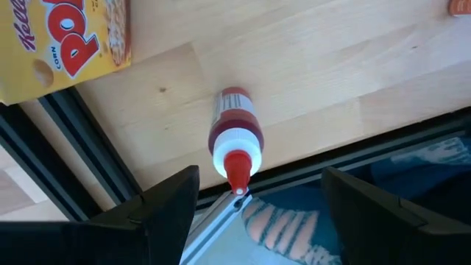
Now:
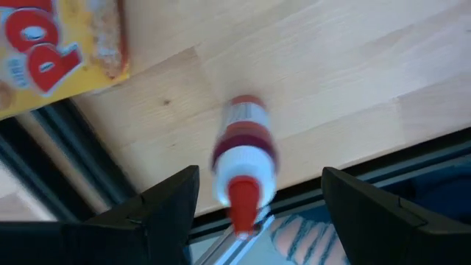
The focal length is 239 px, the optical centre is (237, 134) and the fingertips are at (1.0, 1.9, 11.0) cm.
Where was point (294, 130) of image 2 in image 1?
[275, 120]
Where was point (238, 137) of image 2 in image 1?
[233, 121]
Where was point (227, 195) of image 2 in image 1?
[224, 165]
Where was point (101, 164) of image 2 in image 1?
[99, 144]
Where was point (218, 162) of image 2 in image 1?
[215, 140]
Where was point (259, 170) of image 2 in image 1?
[251, 146]
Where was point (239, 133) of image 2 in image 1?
[233, 118]
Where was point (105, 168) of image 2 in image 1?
[102, 148]
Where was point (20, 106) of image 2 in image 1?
[57, 85]
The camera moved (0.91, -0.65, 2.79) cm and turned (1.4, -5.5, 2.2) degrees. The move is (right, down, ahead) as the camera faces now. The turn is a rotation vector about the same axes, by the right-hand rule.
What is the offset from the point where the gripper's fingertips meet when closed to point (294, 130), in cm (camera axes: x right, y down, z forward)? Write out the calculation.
In image 1: (275, 120)
Lens distortion: small
With the camera's turn undone = (275, 120) rotated by (-1.4, 5.5, -2.2) degrees = (298, 124)
Parallax in y = 124 - 130 = -6 px, too small to triangulate
Depth by eye ≈ 19.4 cm
Right of the camera = (x - centre x) * depth / focal length = (294 - 237) * 19.4 / 239 = 4.6 cm
Down from the camera = (y - centre y) * depth / focal length = (130 - 134) * 19.4 / 239 = -0.3 cm
Offset = (right, down, depth) - fingertips = (4.6, -0.3, 19.4) - (1.0, 1.9, 11.0) = (3.6, -2.2, 8.4) cm
If I closed now, would that point be between the fingertips? no
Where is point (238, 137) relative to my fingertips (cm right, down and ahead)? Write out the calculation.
In image 1: (233, 121)
Lens distortion: small, but there's too little parallax to triangulate reliably
Depth by eye ≈ 10.8 cm
Right of the camera = (x - centre x) * depth / focal length = (238 - 237) * 10.8 / 239 = 0.0 cm
Down from the camera = (y - centre y) * depth / focal length = (137 - 134) * 10.8 / 239 = 0.1 cm
Offset = (right, down, depth) - fingertips = (0.0, 0.1, 10.8) - (1.0, 1.9, 11.0) = (-1.0, -1.8, -0.2) cm
If I closed now, would that point be between the fingertips? maybe
